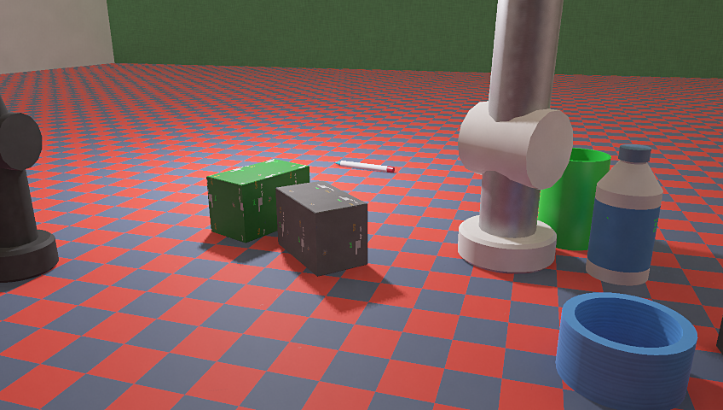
<question>Can you see whether the mug at (574,198) or the marker at (366,166) is farther from the camera?</question>
<answer>The marker</answer>
<question>Less than 200 cm between the lens and the box at (250,197)? Answer yes or no.</question>
<answer>Yes</answer>
<question>I need to know which is nearer the camera, the spot at pixel (584,377) or the spot at pixel (80,156).</question>
<answer>The spot at pixel (584,377)</answer>
